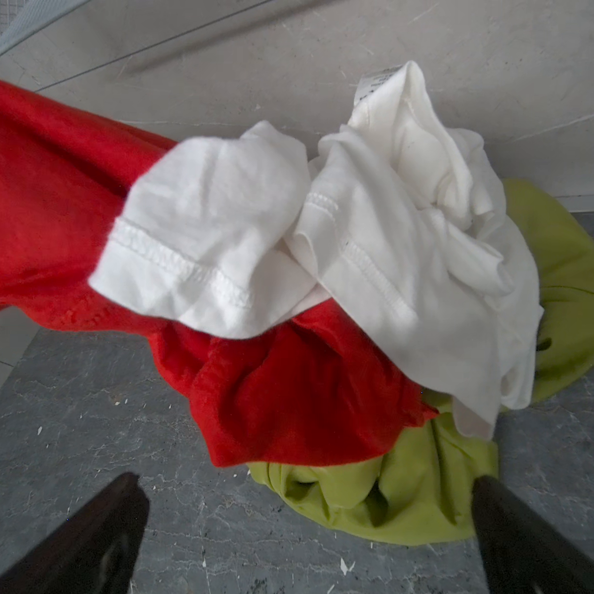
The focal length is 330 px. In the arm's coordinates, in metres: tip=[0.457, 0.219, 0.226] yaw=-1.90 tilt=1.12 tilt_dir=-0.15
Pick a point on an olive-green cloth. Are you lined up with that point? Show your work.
Olive-green cloth: at (399, 498)
Where the gripper would land if lowered vertically: (389, 525)
Offset right in the picture: about 0.009 m
Offset up in the picture: about 0.015 m
Picture right, in the arm's axes = (cos(yaw), sin(yaw)) = (cos(-1.90), sin(-1.90)) = (-0.323, -0.946)
Picture up, in the arm's axes = (-sin(yaw), cos(yaw)) = (0.946, -0.323)
Move = offset right * picture right + offset up * picture up = 0.009 * (-0.323, -0.946) + 0.015 * (0.946, -0.323) = (0.011, -0.013) m
Target = tip + move = (0.457, 0.219) + (0.011, -0.013) = (0.468, 0.206) m
Length of the move = sqrt(0.011^2 + (-0.013)^2) = 0.017 m
Lined up (within 0.02 m)? 0.017 < 0.02, so yes
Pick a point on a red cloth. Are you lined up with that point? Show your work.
Red cloth: at (1, 210)
Where the gripper would land if lowered vertically: (389, 525)
Offset right in the picture: about -0.089 m
Offset up in the picture: about 0.077 m
Picture right, in the arm's axes = (cos(yaw), sin(yaw)) = (cos(-1.90), sin(-1.90)) = (-0.323, -0.946)
Picture up, in the arm's axes = (-sin(yaw), cos(yaw)) = (0.946, -0.323)
Move = offset right * picture right + offset up * picture up = -0.089 * (-0.323, -0.946) + 0.077 * (0.946, -0.323) = (0.102, 0.059) m
Target = tip + move = (0.457, 0.219) + (0.102, 0.059) = (0.559, 0.278) m
Length of the move = sqrt(0.102^2 + 0.059^2) = 0.118 m
Lined up (within 0.02 m)? 0.118 >= 0.02, so no
